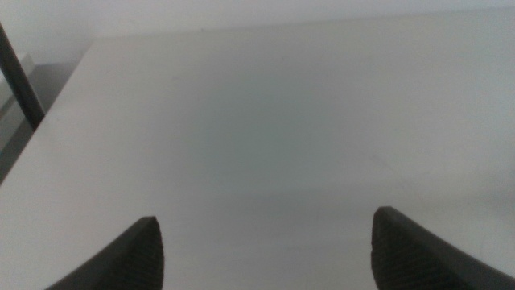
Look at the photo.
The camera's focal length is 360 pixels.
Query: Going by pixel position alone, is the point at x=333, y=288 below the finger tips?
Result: Yes.
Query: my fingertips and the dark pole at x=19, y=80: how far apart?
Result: 39.6 cm.
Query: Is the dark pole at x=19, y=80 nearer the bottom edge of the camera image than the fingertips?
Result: No.
